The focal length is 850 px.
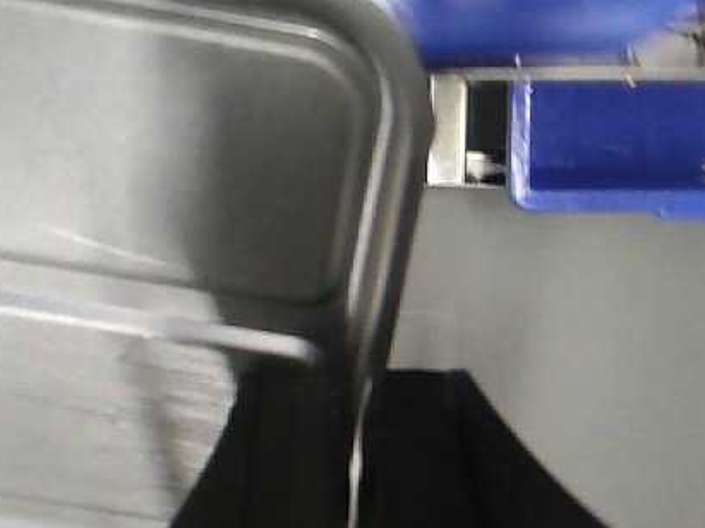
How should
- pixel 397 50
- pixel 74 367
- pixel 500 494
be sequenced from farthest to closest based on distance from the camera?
pixel 74 367, pixel 397 50, pixel 500 494

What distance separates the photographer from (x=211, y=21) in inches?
4.61

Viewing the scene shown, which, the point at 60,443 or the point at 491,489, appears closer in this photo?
the point at 491,489

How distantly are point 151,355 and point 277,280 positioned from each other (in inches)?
1.00

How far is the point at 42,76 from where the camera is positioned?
0.121m

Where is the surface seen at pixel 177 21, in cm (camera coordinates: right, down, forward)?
(-2.5, -3.4, 11.8)

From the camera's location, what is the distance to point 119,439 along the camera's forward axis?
0.469 ft

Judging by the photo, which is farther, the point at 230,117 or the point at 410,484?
the point at 230,117

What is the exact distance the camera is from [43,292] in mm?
128

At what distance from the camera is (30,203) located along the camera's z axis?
0.125 m

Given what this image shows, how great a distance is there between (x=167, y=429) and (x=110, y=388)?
0.011 m

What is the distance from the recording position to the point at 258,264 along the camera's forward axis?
0.125 m

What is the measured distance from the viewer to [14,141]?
0.405 ft

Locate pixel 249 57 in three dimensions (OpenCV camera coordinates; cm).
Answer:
(-1.5, -2.9, 11.8)

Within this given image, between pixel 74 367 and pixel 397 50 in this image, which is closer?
pixel 397 50

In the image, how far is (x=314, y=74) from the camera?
0.388ft

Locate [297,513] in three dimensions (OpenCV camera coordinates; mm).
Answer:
(-5, 23, 82)

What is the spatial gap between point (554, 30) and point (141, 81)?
0.064 m

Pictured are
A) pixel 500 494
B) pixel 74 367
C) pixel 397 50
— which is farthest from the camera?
pixel 74 367

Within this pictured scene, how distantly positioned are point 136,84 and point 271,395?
0.163ft

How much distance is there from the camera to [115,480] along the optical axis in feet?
0.483

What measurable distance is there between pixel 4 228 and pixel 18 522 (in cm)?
5.6
